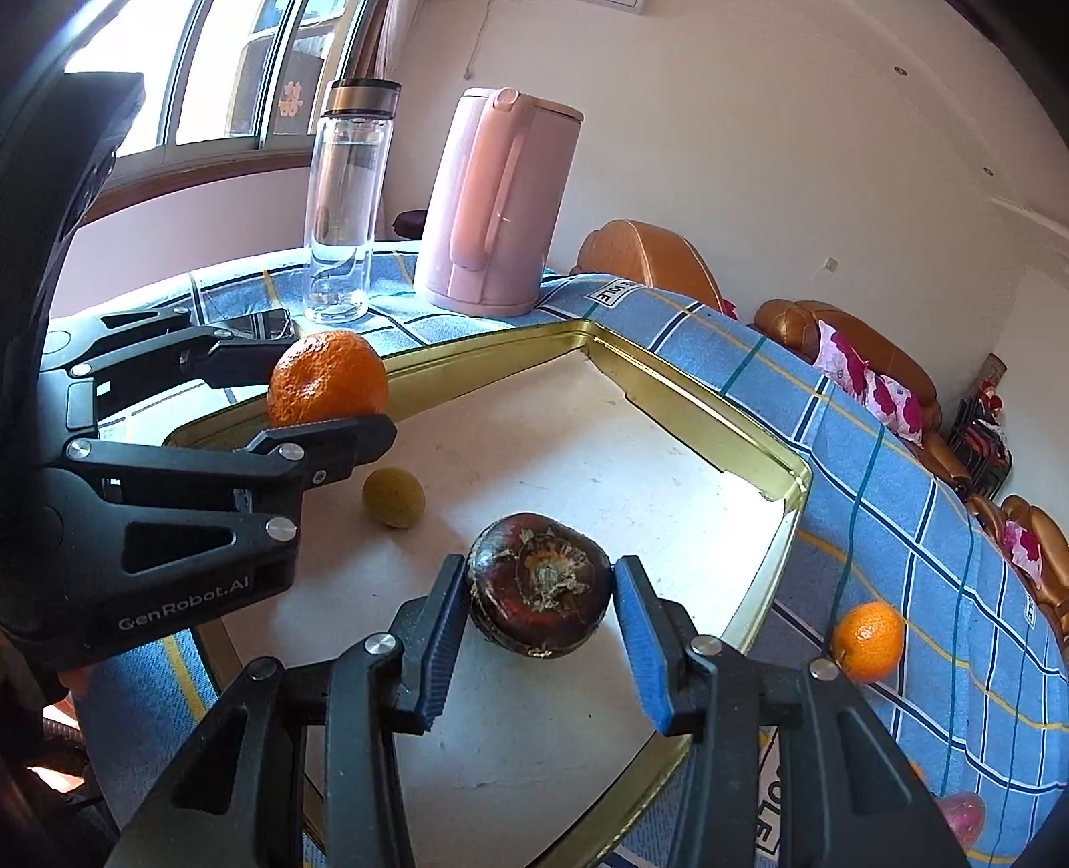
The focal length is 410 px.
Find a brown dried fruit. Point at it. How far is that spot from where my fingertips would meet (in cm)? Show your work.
Where the fingertips would meet: at (542, 572), depth ~ 12.9 cm
Brown dried fruit: at (540, 583), depth ~ 10.1 cm
Forward = object depth - fingertip depth = 10.1 - 12.9 = -2.8 cm
Right of the fingertips ~ -0.1 cm
Down from the fingertips ~ -0.5 cm
Straight-line distance = sqrt(forward**2 + right**2 + down**2) = sqrt((-2.8)**2 + (-0.1)**2 + (-0.5)**2) = 2.8 cm
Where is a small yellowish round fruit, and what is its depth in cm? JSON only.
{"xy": [395, 501], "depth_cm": 15.7}
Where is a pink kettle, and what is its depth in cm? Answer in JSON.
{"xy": [510, 145], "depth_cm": 24.0}
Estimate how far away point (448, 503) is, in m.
0.187
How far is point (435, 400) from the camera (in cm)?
23.2
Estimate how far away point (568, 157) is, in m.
0.312
